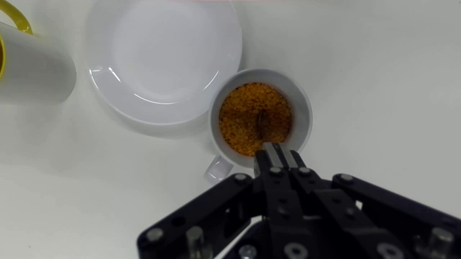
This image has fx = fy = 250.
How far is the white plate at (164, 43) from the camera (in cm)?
30.2
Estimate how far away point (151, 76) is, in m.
0.31
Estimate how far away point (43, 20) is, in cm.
31.1
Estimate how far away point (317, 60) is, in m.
0.30
